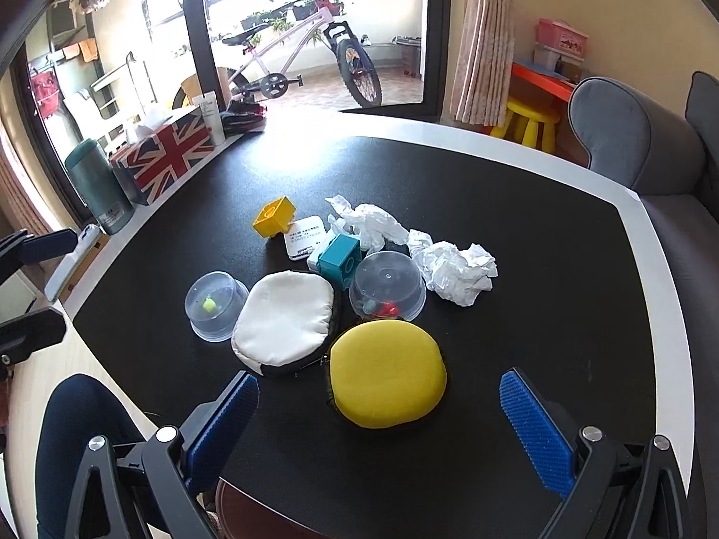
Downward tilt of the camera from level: 50°
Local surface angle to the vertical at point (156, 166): 1°
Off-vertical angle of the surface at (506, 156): 90°
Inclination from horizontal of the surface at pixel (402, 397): 4°
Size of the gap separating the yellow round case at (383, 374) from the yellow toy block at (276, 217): 12.9 centimeters
